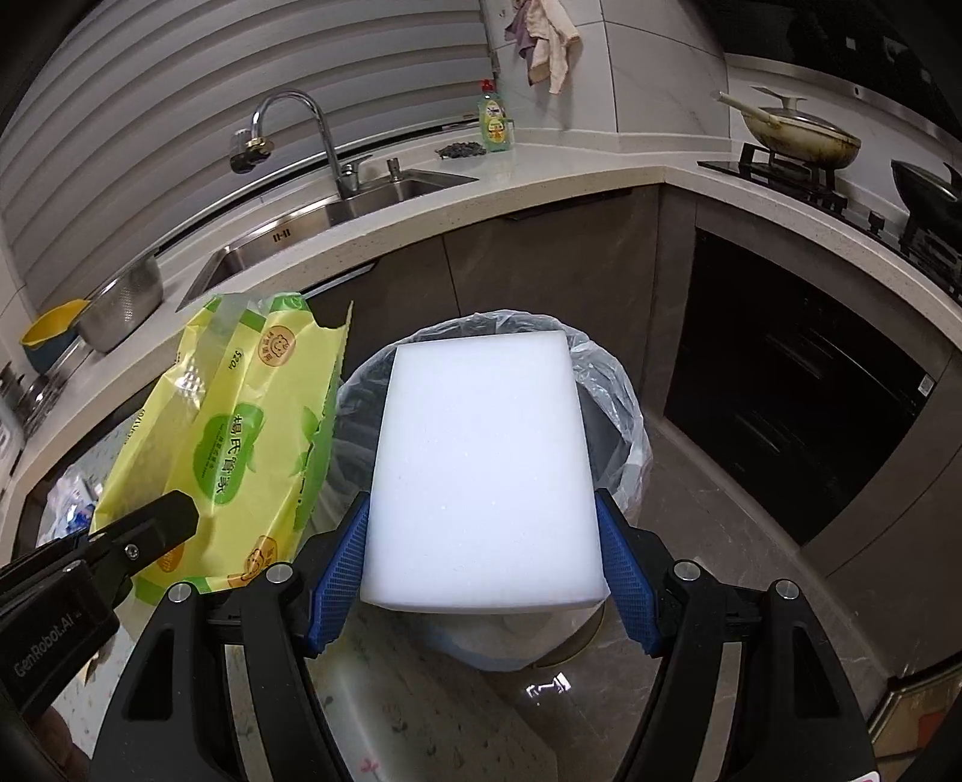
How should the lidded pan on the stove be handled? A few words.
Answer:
Hold its handle, keep level
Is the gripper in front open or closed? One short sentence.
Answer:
It is partly open, with its jaws closed around a white block.
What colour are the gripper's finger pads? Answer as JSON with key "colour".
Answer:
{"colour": "blue"}
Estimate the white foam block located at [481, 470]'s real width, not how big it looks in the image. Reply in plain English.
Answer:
Maybe 6.7cm.
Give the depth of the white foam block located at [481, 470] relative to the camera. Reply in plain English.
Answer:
It's roughly 11.1cm from the lens.
